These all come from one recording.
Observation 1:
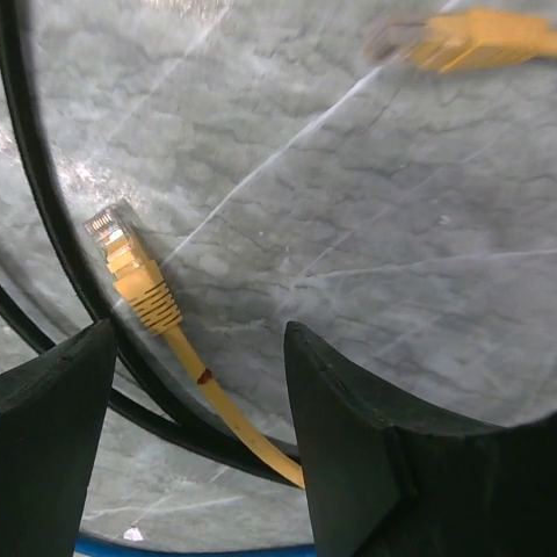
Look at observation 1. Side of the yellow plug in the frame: right.
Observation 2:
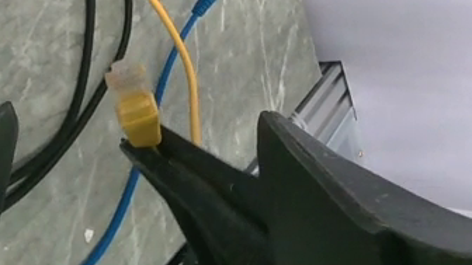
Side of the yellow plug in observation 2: left.
